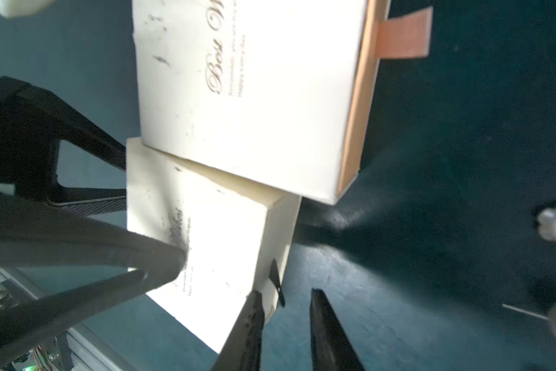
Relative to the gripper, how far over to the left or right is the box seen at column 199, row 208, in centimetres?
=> Left 3.2 centimetres
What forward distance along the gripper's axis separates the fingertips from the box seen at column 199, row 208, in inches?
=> 0.8 inches
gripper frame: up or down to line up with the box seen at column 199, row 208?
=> Up
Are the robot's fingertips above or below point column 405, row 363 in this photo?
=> Above
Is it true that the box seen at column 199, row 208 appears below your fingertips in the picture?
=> No
